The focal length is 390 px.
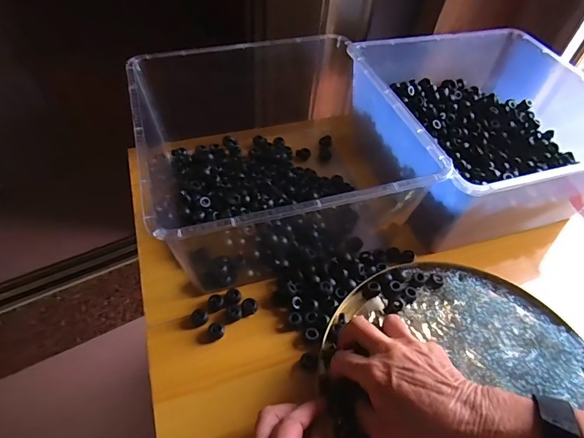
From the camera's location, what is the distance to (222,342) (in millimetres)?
417

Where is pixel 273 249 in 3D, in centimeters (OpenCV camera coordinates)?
(-2.1, 3.5, 45.9)

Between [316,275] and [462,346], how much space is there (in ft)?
0.567

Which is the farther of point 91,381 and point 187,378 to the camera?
point 91,381

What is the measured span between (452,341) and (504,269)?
264 mm

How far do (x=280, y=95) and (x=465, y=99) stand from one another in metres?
0.400

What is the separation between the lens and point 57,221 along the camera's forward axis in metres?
1.332

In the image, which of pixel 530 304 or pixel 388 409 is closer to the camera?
pixel 388 409

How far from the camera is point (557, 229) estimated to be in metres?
0.572

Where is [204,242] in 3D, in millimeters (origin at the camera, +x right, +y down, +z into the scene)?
(-100, 27, 446)

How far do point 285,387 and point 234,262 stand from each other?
146 millimetres

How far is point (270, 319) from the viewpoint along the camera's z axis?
0.432 metres

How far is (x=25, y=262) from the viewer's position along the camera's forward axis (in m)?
1.234

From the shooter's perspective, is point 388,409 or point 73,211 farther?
point 73,211

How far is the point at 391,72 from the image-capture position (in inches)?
23.34

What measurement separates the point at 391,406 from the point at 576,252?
1.309 m

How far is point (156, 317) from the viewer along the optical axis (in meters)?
0.421

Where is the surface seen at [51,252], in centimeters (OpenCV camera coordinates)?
(-80.4, 11.1, 130.8)

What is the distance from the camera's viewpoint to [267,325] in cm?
42.8

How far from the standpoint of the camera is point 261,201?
0.493m

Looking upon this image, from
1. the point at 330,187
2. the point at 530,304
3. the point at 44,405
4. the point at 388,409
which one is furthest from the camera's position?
the point at 44,405

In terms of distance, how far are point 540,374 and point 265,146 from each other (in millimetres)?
440

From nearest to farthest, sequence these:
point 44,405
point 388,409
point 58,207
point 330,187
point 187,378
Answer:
point 388,409 → point 187,378 → point 330,187 → point 44,405 → point 58,207
